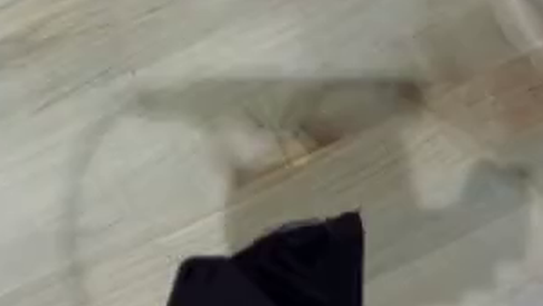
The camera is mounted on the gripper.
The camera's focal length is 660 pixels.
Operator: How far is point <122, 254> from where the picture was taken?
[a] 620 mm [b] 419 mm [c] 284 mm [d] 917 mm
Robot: b
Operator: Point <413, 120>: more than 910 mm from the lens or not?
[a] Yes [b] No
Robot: b
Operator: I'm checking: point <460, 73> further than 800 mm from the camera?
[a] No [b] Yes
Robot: a
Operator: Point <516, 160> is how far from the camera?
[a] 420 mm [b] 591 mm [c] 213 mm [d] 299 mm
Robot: a
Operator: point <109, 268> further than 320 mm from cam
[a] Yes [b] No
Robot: a
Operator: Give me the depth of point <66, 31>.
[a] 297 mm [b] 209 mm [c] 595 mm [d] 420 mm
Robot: d
